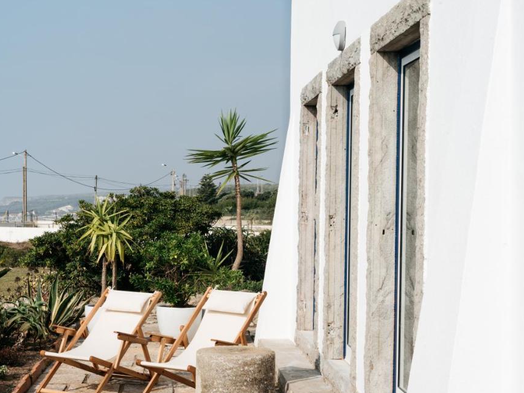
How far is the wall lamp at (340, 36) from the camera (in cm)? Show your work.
Edge pixels: (339, 20), (339, 51)
True span: about 22.5 cm
Apparent span = 51 - 20 = 31 px
Focal length: about 710 px
Depth = focal length * true span / apparent span = 710 * 22.5 / 31 = 515.3 cm
